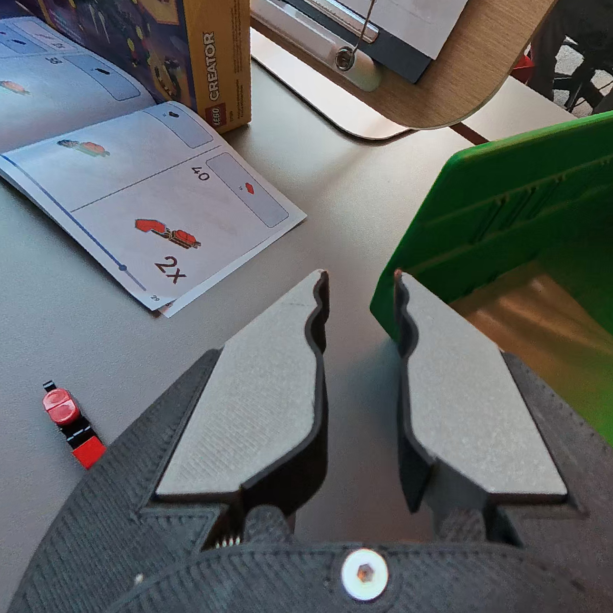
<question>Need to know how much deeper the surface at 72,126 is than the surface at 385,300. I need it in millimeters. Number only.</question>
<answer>86</answer>
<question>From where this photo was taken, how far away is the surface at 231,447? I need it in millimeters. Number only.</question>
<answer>73</answer>
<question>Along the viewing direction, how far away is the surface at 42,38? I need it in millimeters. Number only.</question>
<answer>293</answer>
